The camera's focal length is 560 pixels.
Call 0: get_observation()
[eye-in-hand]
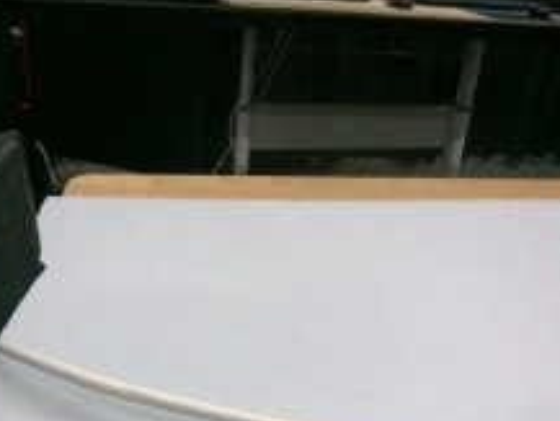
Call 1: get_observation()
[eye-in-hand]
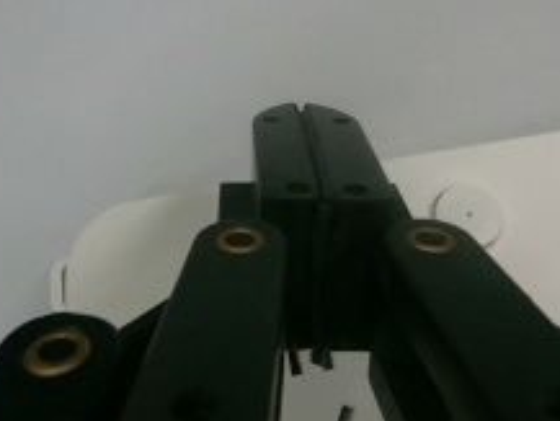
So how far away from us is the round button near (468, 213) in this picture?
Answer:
12.4 centimeters from the camera.
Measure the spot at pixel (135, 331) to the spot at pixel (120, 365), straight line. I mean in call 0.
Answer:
They're about 2.8 centimeters apart.
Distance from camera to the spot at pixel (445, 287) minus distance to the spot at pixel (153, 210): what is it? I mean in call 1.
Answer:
Depth difference is -5.6 centimeters.
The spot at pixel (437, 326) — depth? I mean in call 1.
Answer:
The spot at pixel (437, 326) sits about 6.4 centimeters away.
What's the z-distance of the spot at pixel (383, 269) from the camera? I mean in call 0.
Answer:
Roughly 39.6 centimeters.
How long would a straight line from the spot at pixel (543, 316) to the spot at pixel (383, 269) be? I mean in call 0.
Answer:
Best guess: 10.3 centimeters.
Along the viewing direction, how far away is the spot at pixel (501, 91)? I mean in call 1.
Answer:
Close to 17.0 centimeters.
